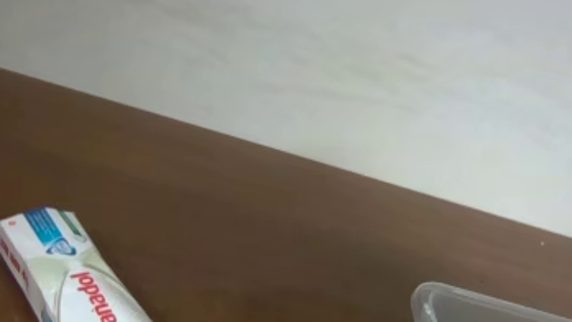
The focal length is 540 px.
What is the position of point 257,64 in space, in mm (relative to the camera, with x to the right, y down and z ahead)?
(-32, -103, 592)

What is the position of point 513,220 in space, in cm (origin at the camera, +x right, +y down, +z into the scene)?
(28.2, 7.5, 67.1)

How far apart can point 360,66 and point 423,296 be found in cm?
36.7

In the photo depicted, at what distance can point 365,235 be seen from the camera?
515 millimetres

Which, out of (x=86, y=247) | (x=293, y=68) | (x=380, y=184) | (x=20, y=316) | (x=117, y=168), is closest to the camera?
(x=20, y=316)

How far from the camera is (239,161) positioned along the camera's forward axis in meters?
0.568

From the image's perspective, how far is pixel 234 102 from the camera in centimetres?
60.8

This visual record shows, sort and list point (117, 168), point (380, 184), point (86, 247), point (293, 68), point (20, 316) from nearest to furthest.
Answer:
point (20, 316), point (86, 247), point (117, 168), point (293, 68), point (380, 184)

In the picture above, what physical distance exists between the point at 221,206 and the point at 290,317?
14.1 cm

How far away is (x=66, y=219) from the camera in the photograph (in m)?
0.340

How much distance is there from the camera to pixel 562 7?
573 mm

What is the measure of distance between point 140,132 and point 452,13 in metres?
0.346

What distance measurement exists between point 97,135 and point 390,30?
32.0 cm

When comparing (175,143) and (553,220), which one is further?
(553,220)

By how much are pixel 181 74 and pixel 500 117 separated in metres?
0.361

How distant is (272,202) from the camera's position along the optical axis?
20.15 inches

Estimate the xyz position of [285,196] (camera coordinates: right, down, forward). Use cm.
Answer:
(-0.2, 3.6, 53.4)

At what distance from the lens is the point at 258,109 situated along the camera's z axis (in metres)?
0.612

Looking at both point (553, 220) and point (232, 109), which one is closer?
point (232, 109)

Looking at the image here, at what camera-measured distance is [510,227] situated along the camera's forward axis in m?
0.646

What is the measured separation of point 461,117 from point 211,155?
28.5 centimetres

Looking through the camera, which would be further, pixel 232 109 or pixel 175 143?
pixel 232 109

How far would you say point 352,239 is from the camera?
500 millimetres
